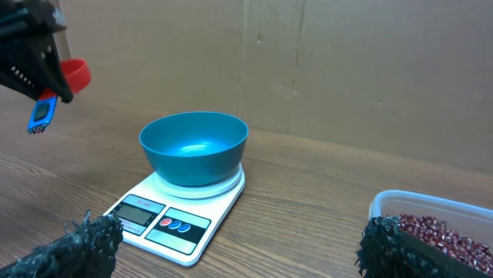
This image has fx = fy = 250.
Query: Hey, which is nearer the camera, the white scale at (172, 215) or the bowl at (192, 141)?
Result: white scale
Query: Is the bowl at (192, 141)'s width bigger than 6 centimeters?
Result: yes
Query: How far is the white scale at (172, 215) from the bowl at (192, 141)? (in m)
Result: 0.164
